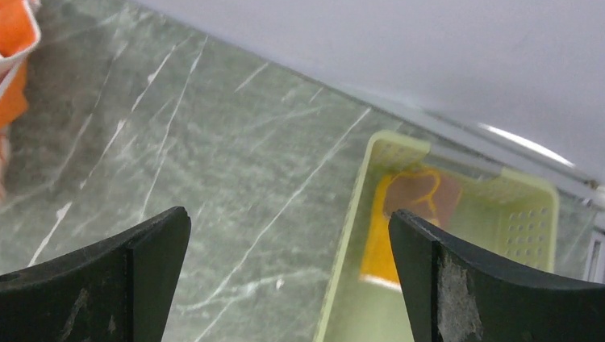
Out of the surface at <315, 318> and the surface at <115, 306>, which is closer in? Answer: the surface at <115, 306>
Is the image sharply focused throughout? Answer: No, the image is somewhat soft and blurry, with little fine detail visible.
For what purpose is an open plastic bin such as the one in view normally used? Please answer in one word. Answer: Storage
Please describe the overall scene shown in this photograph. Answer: The photograph looks down on a dark grey-green surface with pale, marble-like veins, bordered by a plain light grey area at the upper right. A pale green plastic bin with an orange and brownish item inside stands at the right, and part of an orange and white object is visible at the upper left edge. Two dark gripper fingers extend into the view from the bottom corners.
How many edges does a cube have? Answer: A cube has twelve edges.
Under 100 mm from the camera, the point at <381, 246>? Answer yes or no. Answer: no
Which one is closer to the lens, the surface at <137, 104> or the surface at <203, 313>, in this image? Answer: the surface at <203, 313>
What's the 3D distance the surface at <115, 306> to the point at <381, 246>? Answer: roughly 310 mm
